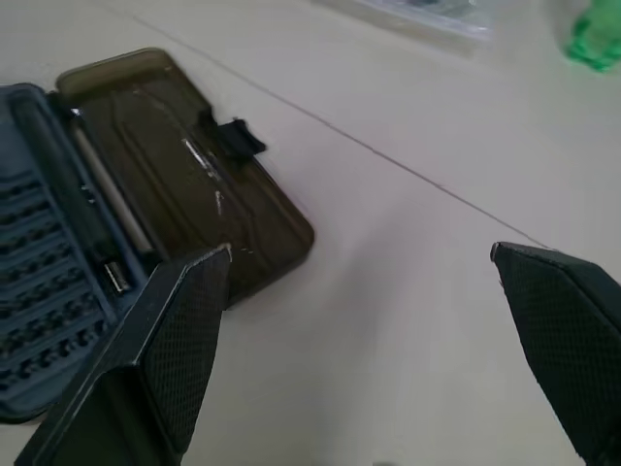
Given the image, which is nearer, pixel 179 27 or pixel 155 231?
pixel 155 231

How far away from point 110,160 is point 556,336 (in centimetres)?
24.9

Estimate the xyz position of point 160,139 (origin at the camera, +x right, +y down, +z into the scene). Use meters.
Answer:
(-0.098, -0.063, 0.258)

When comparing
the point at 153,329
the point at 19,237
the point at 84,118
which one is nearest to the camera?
the point at 153,329

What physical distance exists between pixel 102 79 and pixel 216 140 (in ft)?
0.342

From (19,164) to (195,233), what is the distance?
0.106 metres

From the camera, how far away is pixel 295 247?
0.731ft

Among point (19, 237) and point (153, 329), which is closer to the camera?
point (153, 329)

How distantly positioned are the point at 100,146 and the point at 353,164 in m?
0.171

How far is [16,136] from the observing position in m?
0.223

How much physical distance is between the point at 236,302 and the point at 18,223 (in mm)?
120

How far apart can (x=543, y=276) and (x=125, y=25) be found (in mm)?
373

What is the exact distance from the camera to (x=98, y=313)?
0.580 feet

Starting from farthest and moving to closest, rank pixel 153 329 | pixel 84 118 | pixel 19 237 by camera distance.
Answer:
1. pixel 84 118
2. pixel 19 237
3. pixel 153 329

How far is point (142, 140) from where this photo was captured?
0.837 feet

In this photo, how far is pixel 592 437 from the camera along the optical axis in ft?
0.213

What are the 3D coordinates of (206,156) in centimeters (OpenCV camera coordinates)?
(-6.6, -5.0, 25.4)

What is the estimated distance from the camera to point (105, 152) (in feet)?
0.801

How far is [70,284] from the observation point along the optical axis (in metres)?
0.182

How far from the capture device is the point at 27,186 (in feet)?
0.683

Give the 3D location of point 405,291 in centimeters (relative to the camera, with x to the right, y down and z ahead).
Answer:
(5.6, 3.4, 21.9)

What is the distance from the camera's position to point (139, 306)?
0.216ft
